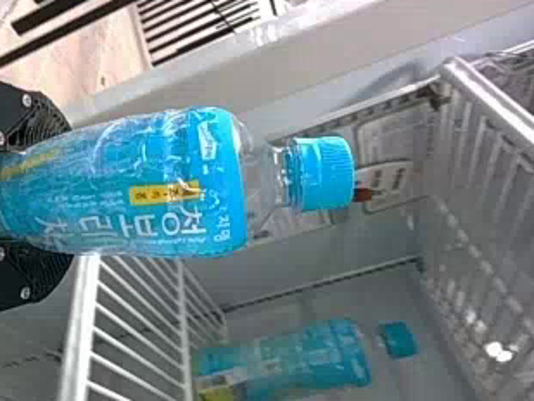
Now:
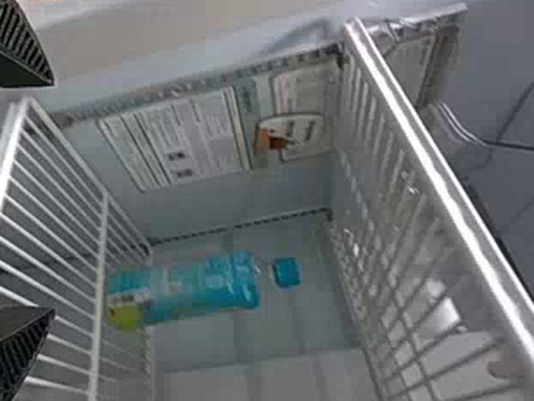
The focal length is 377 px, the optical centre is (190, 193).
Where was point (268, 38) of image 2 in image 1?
[353, 89]
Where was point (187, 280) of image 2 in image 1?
[285, 357]
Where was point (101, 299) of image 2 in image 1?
[189, 383]
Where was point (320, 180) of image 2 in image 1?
[408, 229]
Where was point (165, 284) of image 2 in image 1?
[259, 362]
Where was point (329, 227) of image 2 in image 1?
[422, 279]
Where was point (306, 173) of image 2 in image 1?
[393, 223]
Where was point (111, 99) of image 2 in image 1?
hidden
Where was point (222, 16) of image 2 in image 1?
[304, 72]
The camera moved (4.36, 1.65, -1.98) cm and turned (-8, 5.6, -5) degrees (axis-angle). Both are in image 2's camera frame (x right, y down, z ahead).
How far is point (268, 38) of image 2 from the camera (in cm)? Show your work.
Match in image 1: (353, 89)
Lens distortion: small
Corrected for the turn = (353, 89) rotated by (8, -5.6, 5) degrees = (328, 49)
Disparity in x = 328 - 268 = 60 px
Pixels from centre = 328 - 190 = 138 px
Depth = (focal length * move right - pixels from centre * move ahead) / disparity = (377 * 4.36 - 138 * (-1.98)) / 60 = (1643.72 - (-273.24)) / 60 = 1916.96 / 60 = 31.9 cm
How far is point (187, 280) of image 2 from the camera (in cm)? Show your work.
Match in image 1: (285, 357)
Lens distortion: small
Corrected for the turn = (285, 357) rotated by (8, -5.6, 5) degrees = (232, 301)
Disparity in x = 232 - 187 = 45 px
Pixels from centre = 232 - 190 = 42 px
Depth = (focal length * move right - pixels from centre * move ahead) / disparity = (377 * 4.36 - 42 * (-1.98)) / 45 = (1643.72 - (-83.16)) / 45 = 1726.88 / 45 = 38.4 cm
